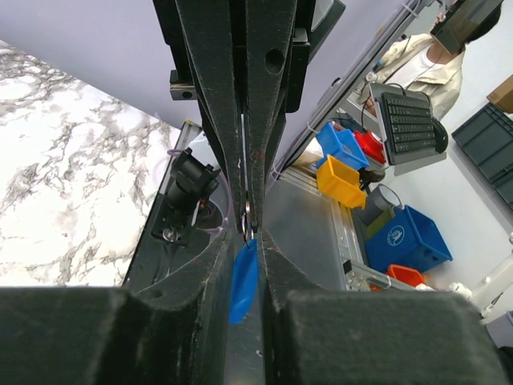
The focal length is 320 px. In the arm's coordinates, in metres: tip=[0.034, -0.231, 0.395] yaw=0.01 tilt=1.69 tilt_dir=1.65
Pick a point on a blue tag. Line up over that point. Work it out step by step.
Blue tag: pixel (244, 281)
Spot straight below the gripper: (244, 236)
Gap right in the image: about 0.010 m
Gap up in the image: about -0.012 m
Image right, in the arm's axes = (cos(yaw), sin(yaw)) = (cos(0.01), sin(0.01)) = (1.000, 0.010)
Image up, in the arm's axes = (-sin(yaw), cos(yaw)) = (-0.010, 1.000)
Move = gap right * image right + gap up * image up = 0.010 * (1.000, 0.010) + (-0.012) * (-0.010, 1.000) = (0.010, -0.012) m
Goal = tip + move = (0.034, -0.231) + (0.010, -0.012) = (0.044, -0.243) m
Distance to move = sqrt(0.010^2 + (-0.012)^2) = 0.016 m
Lined up already (within 0.02 m)? 0.016 < 0.02, so yes
